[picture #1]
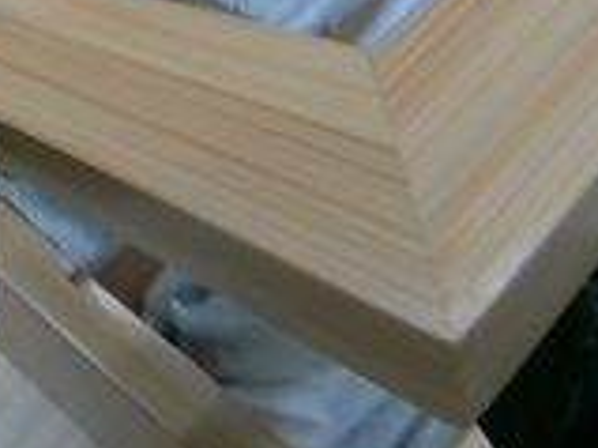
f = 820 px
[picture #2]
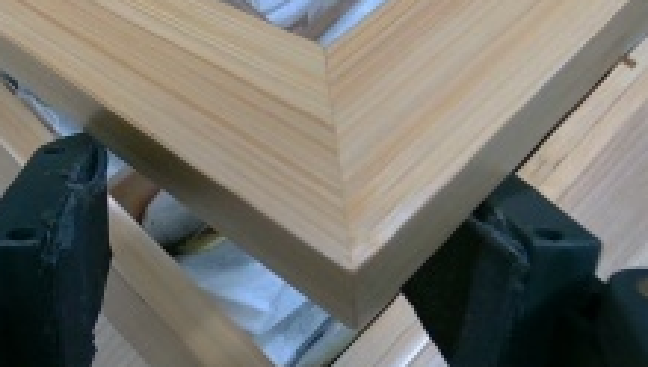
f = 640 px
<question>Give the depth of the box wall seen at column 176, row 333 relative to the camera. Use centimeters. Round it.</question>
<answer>14 cm.</answer>
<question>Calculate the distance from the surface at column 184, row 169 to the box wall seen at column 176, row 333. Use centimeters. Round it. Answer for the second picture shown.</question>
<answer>7 cm.</answer>
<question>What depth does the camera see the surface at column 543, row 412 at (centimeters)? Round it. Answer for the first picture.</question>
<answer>9 cm.</answer>
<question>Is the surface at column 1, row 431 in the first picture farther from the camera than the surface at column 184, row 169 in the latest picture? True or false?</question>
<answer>True.</answer>
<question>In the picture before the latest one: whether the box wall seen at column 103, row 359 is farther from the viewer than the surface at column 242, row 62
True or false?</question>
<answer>True.</answer>
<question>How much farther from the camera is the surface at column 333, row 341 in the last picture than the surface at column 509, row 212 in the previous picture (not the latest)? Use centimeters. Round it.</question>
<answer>9 cm.</answer>
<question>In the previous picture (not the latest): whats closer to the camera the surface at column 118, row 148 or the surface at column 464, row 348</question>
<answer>The surface at column 464, row 348.</answer>
